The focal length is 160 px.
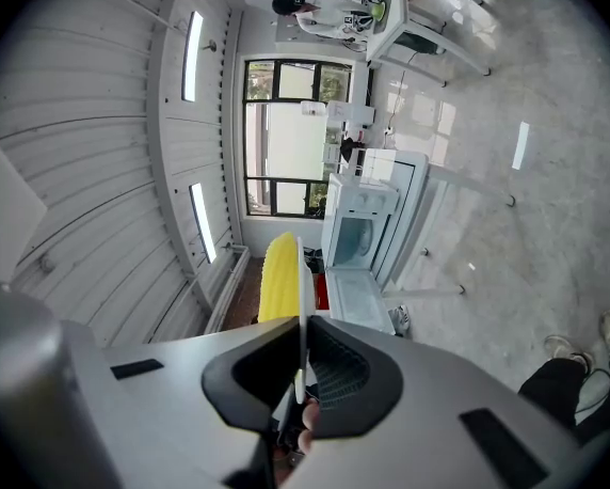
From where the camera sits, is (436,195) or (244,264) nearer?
(436,195)

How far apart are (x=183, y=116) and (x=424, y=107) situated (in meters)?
2.923

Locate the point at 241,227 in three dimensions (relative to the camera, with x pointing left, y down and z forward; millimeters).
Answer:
(1593, -409, 3900)

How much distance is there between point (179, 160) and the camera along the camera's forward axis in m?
1.729

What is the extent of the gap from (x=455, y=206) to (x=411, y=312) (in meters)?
1.088

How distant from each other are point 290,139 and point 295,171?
27.82 inches

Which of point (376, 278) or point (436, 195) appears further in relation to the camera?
point (376, 278)

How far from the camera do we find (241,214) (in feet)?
12.291

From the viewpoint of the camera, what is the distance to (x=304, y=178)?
351.4 centimetres

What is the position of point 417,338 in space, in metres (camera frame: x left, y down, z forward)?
(-1.088, 0.933, 1.254)

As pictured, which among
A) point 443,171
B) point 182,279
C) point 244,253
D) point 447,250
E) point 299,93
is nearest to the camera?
point 443,171

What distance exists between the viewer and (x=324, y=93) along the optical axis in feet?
8.400

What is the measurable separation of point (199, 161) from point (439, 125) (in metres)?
3.163

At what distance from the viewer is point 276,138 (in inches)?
119.94

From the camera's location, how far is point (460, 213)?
3.017 feet

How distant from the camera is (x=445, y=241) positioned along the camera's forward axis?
107.5cm

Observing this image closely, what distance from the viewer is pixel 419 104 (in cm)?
113.9

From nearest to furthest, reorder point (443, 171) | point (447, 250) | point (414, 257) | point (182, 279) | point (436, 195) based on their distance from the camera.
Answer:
point (443, 171) < point (436, 195) < point (414, 257) < point (447, 250) < point (182, 279)

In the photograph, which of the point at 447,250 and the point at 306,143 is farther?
the point at 306,143

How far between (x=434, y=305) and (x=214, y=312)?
3.021 metres

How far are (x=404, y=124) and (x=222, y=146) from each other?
3196 mm

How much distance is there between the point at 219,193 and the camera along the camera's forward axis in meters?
3.016

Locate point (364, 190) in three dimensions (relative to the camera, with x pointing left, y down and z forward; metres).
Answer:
(-0.219, -0.200, 0.559)
